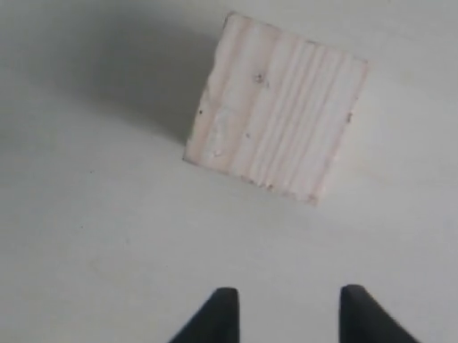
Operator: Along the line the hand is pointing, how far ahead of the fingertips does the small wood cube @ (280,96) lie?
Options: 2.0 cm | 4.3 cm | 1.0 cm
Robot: 4.3 cm
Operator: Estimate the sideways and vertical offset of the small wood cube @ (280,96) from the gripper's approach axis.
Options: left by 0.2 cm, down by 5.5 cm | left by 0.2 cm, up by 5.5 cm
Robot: left by 0.2 cm, up by 5.5 cm
